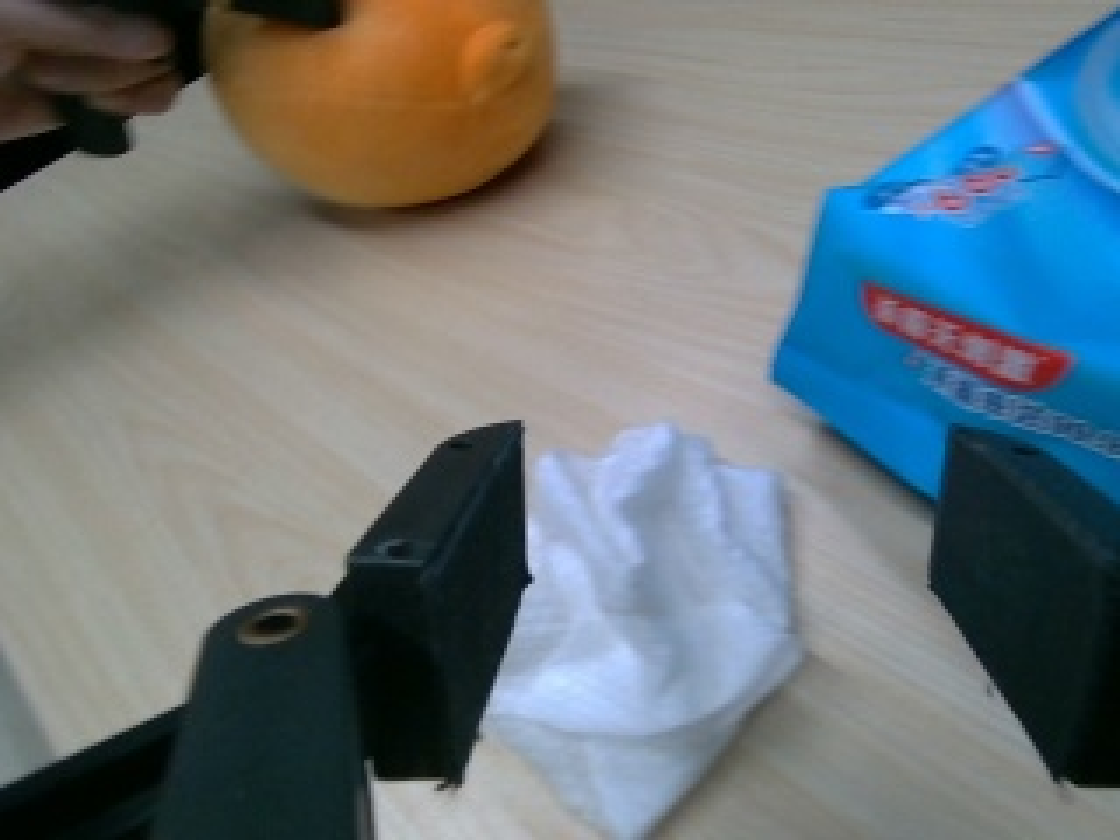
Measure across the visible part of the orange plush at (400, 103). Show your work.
Real span ≈ 13.2 cm
Endpoints: (222, 103), (551, 103)
Span in the image = 551 - 222 = 329 px
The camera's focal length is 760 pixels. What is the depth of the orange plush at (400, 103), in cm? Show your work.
Distance from the camera = focal length · real span / span in the image = 760 · 13.2 / 329 = 30.5 cm
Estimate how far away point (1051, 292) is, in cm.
13.9
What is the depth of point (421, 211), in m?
0.343
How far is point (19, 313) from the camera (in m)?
0.378
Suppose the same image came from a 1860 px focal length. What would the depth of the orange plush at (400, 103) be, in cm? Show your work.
Distance from the camera = focal length · real span / span in the image = 1860 · 13.2 / 329 = 74.6 cm
